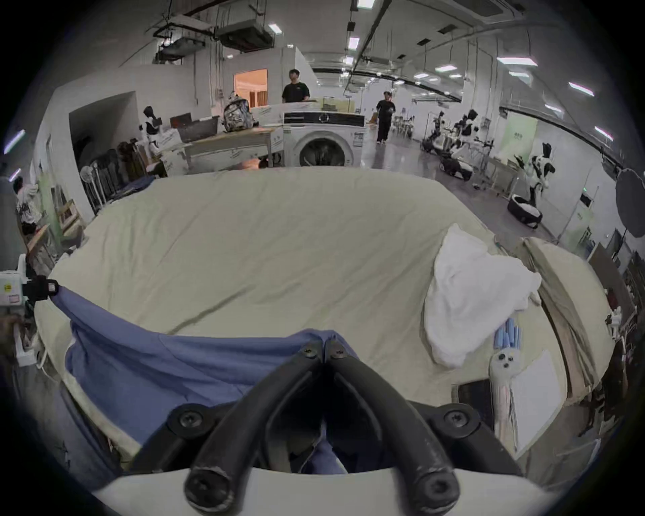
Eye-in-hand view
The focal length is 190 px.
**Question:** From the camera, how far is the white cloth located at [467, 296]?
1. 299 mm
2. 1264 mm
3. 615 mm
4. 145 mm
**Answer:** 1.

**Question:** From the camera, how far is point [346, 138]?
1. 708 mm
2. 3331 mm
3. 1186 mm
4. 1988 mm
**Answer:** 3.

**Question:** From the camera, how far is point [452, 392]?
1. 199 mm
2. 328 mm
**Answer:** 1.

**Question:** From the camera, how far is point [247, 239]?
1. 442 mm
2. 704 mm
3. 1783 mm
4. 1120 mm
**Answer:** 1.

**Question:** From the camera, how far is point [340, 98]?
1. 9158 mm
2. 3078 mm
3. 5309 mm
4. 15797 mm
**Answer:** 3.

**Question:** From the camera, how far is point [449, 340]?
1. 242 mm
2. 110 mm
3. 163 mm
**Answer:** 1.

